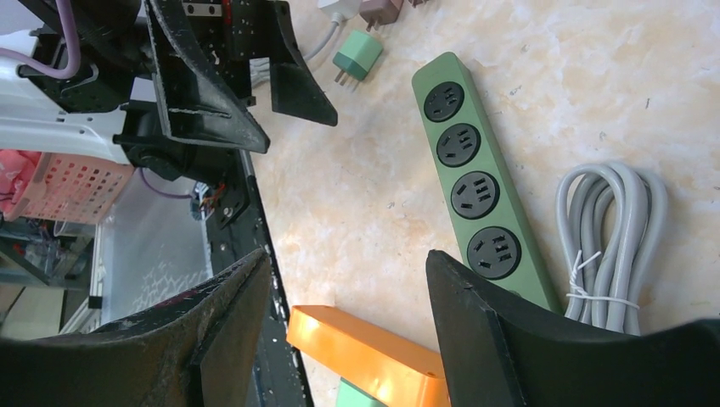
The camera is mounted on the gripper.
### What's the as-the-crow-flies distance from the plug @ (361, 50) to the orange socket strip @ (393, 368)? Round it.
Approximately 32 cm.

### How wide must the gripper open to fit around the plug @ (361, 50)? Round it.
4 cm wide.

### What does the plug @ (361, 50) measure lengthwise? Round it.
My estimate is 7 cm.

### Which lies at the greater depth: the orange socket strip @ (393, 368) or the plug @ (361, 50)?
I'd go with the plug.

